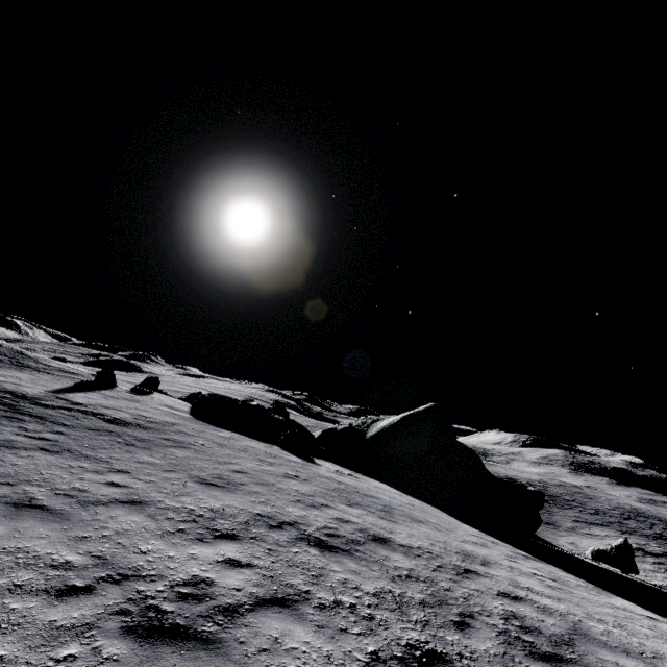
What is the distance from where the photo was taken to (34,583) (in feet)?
14.0

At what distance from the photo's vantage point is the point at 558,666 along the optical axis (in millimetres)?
5094

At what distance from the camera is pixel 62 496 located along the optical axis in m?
6.73

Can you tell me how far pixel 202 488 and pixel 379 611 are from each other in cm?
565

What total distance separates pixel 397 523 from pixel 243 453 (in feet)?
23.2

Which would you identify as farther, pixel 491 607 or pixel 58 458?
pixel 58 458

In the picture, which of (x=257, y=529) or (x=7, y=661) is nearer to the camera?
(x=7, y=661)

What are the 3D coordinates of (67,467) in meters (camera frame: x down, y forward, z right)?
(3.34, 8.32, -6.64)

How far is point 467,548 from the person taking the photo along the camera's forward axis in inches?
404

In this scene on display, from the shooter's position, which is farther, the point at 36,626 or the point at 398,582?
the point at 398,582

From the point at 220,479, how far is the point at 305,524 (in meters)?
3.31

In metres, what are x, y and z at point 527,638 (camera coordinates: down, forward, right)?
(5.18, 5.67, 3.31)

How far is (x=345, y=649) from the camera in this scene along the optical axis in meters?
4.36

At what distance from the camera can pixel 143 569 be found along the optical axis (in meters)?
5.02

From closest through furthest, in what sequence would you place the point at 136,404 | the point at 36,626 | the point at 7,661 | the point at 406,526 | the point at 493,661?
the point at 7,661
the point at 36,626
the point at 493,661
the point at 406,526
the point at 136,404

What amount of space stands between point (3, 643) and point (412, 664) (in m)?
4.64

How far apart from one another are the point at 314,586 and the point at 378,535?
3663 millimetres

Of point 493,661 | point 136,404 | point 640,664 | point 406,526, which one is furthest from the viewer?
point 136,404

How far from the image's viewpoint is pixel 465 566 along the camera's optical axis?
832 cm

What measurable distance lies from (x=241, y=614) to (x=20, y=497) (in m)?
5.05

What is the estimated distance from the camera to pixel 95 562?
4934mm

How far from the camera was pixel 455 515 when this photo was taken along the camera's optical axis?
16.1 m

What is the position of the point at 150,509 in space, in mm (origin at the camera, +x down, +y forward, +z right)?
(3731, 7086, -3886)
